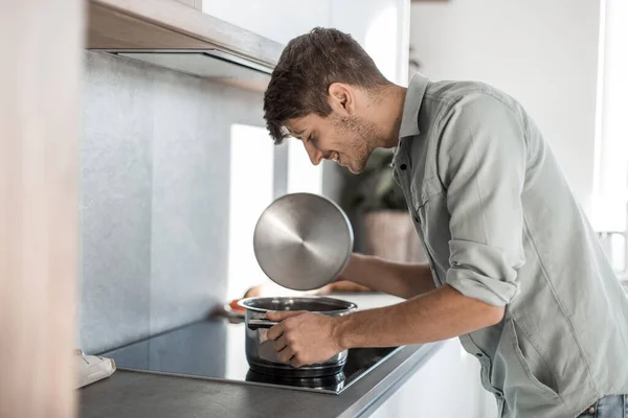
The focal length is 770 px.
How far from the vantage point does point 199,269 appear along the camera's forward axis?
206 centimetres

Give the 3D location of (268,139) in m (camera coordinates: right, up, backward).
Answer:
(-0.14, 0.22, -2.42)

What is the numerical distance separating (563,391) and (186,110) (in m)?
1.15

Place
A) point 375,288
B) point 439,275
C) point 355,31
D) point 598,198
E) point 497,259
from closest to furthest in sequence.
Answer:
point 497,259 → point 439,275 → point 375,288 → point 355,31 → point 598,198

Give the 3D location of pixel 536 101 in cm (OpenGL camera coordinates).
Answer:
(90, 43, -313)

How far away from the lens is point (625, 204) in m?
3.09

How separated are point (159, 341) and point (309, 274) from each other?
1.36ft

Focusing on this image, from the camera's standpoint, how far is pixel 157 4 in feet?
3.71

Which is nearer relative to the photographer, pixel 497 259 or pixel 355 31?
pixel 497 259

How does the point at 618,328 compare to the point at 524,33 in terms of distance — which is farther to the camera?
the point at 524,33

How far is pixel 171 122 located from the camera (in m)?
1.90

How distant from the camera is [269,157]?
95.2 inches

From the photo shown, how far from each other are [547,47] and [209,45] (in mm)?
2123

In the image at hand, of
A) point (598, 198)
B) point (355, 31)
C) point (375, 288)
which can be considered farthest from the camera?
point (598, 198)

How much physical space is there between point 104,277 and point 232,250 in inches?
24.1

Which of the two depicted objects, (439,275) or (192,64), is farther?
(192,64)

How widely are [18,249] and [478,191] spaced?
81cm

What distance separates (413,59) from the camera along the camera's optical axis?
10.6ft

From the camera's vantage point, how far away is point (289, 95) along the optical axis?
1312 millimetres

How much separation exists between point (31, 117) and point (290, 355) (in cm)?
95

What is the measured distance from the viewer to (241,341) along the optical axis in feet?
5.99

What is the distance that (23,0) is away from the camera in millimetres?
434

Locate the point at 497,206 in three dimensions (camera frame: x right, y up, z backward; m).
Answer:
(0.27, 0.00, -1.13)
